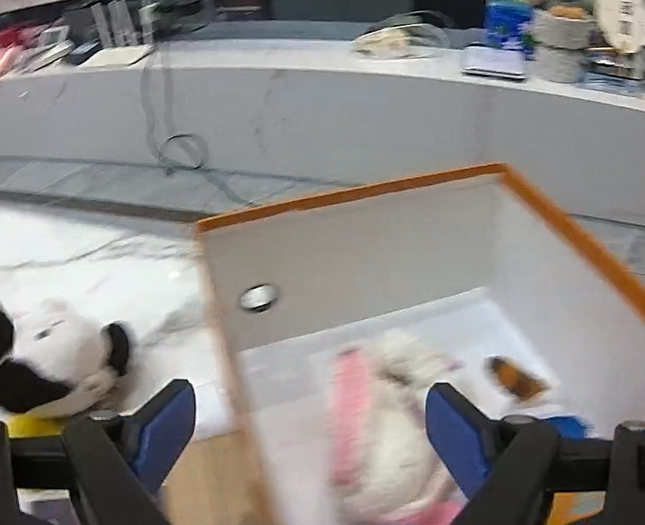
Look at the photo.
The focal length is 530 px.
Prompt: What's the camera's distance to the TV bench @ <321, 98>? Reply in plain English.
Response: From where the picture was taken, the TV bench @ <321, 98> is about 122.5 cm away.

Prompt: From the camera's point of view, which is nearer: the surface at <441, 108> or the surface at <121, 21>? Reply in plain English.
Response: When the surface at <441, 108> and the surface at <121, 21> are compared by distance to the camera, the closer is the surface at <441, 108>.

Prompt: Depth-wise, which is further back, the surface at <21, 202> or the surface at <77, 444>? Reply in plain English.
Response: Of the surface at <21, 202> and the surface at <77, 444>, the more distant from the viewpoint is the surface at <21, 202>.

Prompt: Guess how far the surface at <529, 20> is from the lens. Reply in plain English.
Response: The surface at <529, 20> lies at roughly 116.7 cm from the camera.

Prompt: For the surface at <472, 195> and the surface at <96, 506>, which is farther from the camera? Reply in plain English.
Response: Of the pair the surface at <472, 195> and the surface at <96, 506>, the one farther out is the surface at <472, 195>.

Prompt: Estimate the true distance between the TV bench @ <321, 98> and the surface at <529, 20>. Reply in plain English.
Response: Between the TV bench @ <321, 98> and the surface at <529, 20>, the distance is 56.7 cm.

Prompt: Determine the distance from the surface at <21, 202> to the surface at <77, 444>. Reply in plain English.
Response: Measured in 3D, the distance from the surface at <21, 202> to the surface at <77, 444> is 159.7 cm.

